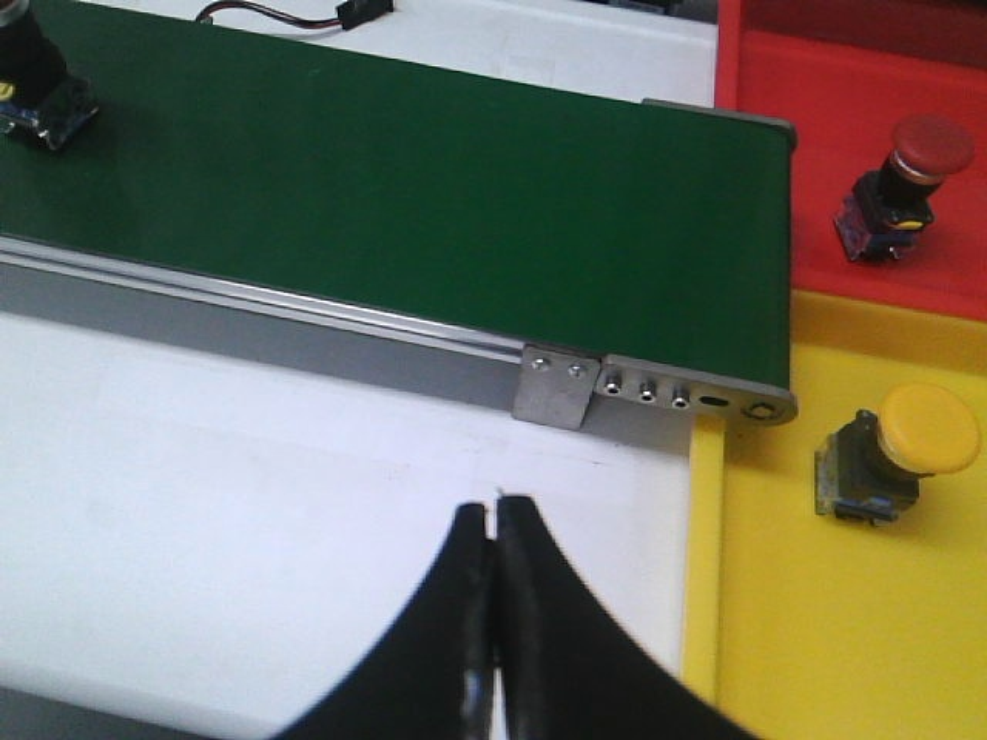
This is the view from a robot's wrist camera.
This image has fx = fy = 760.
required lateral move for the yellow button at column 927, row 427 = right
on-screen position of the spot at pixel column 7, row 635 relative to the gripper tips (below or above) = below
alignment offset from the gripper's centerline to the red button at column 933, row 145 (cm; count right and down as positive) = [21.0, -3.4]
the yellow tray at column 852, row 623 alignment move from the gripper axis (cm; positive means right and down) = [15.2, 15.4]
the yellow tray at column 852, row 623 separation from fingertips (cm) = 27.6
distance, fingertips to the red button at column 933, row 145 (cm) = 35.7
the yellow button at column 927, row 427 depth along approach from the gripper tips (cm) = 17.0
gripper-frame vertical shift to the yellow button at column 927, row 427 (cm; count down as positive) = 6.0
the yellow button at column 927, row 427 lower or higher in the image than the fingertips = higher
